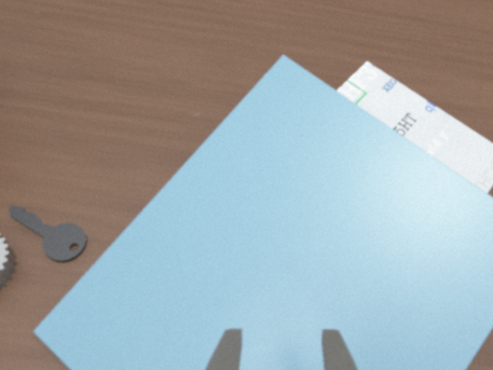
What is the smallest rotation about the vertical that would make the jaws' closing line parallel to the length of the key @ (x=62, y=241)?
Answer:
21 deg
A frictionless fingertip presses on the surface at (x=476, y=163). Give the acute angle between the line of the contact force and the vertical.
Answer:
0 deg
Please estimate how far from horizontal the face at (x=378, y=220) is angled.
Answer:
17 deg
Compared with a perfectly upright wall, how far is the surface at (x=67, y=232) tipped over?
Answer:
90 deg
